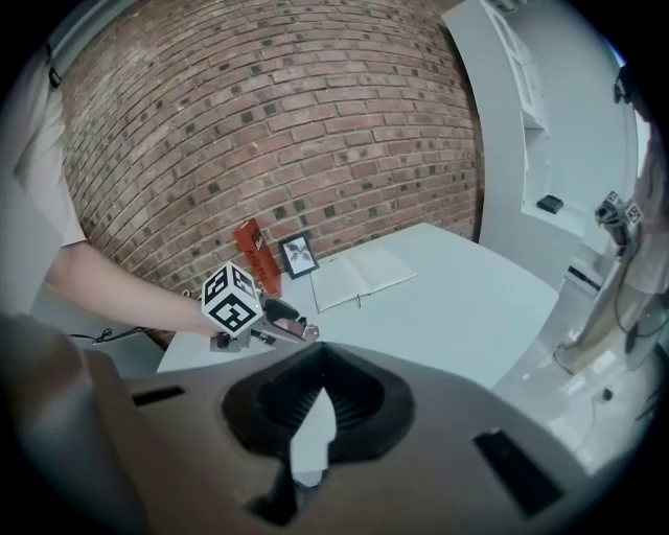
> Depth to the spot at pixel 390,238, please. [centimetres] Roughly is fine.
63 centimetres
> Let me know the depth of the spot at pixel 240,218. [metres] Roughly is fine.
0.51 metres
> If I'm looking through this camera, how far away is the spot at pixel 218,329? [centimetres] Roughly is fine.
23 centimetres
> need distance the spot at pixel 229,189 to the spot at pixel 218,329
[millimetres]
463 millimetres
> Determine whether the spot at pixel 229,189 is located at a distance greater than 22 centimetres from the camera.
yes
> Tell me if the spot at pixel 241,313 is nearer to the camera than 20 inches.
yes
